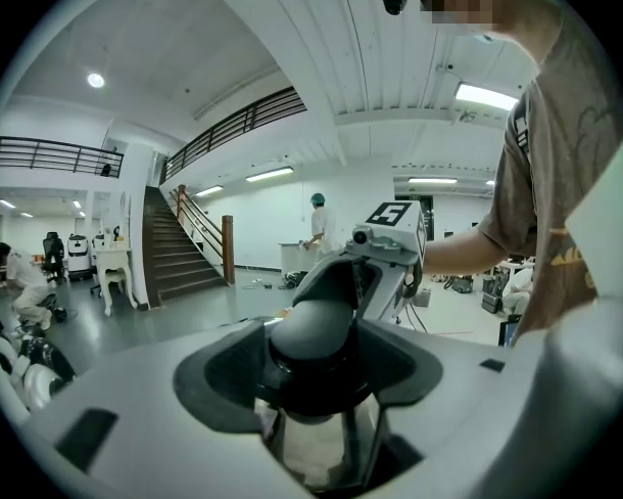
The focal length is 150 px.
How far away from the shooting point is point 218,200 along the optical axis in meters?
4.36

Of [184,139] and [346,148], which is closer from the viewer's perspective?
[346,148]

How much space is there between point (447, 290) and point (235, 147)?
17.425 ft

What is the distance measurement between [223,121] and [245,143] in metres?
1.49

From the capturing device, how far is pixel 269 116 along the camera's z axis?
2.24m

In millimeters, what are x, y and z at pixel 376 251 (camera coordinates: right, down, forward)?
(84, 2, 189)

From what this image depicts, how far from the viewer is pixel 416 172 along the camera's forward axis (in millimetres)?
3131

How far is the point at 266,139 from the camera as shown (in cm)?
219.1

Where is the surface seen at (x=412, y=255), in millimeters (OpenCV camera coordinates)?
(120, 7, 164)

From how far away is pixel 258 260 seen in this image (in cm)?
398.2

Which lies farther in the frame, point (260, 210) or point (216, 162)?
point (260, 210)

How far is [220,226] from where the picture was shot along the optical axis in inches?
172.32

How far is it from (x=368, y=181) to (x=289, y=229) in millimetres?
2056

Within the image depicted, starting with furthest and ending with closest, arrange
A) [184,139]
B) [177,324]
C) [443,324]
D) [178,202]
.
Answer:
[184,139] → [178,202] → [443,324] → [177,324]

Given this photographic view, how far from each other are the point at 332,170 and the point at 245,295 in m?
3.00

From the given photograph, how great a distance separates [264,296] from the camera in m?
2.16

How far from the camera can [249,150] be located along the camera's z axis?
2351 mm
